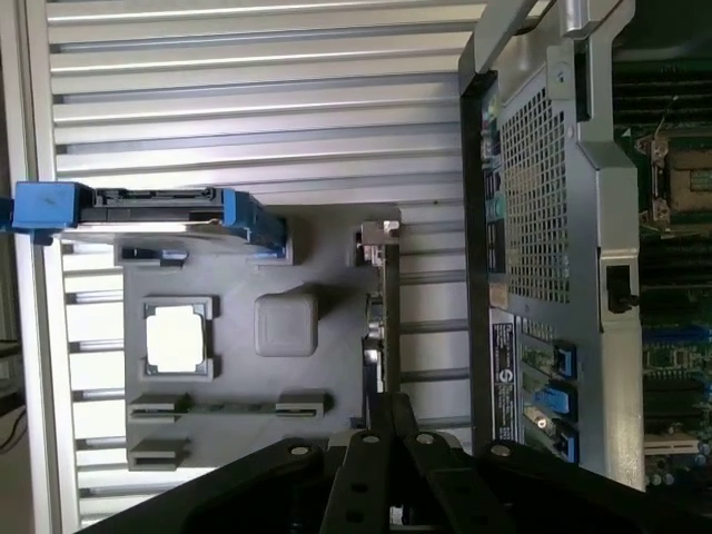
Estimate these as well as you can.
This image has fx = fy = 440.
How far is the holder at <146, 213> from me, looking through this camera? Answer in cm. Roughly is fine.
Approx. 19cm
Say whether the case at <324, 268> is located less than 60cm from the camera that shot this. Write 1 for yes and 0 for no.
1
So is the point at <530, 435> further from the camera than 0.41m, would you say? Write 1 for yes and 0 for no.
0
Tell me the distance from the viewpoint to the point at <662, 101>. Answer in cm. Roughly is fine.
Approx. 33cm
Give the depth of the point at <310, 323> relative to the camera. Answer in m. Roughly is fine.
Approx. 0.21m
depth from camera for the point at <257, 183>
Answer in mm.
Approx. 352mm
